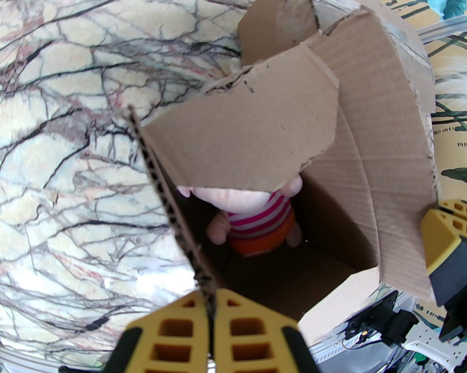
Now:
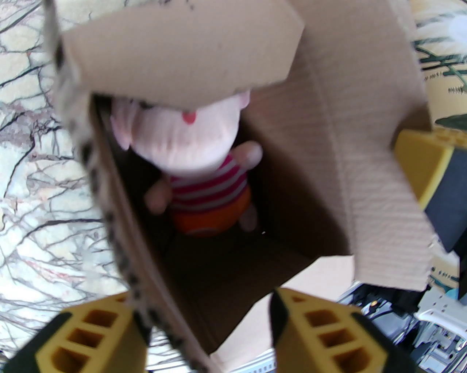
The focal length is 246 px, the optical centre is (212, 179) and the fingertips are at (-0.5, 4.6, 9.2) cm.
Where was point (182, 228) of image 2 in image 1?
[240, 252]
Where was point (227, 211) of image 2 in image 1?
[276, 234]
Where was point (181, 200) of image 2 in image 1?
[237, 231]
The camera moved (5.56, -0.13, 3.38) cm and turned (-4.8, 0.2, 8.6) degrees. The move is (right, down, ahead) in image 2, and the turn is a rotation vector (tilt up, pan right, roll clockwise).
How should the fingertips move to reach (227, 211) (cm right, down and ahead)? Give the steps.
In image 1: (276, 234)
Lens distortion: too large to triangulate
Depth by eye ≈ 20.2 cm
Right of the camera = (x - centre x) × depth / focal length = (227 - 212) × 20.2 / 246 = 1.2 cm
Down from the camera = (y - centre y) × depth / focal length = (211 - 179) × 20.2 / 246 = 2.6 cm
Offset = (right, down, depth) - fingertips = (1.2, 2.6, 20.2) - (-0.5, 4.6, 9.2) = (1.7, -2.0, 11.0) cm
If I closed now, would that point be between the fingertips? no
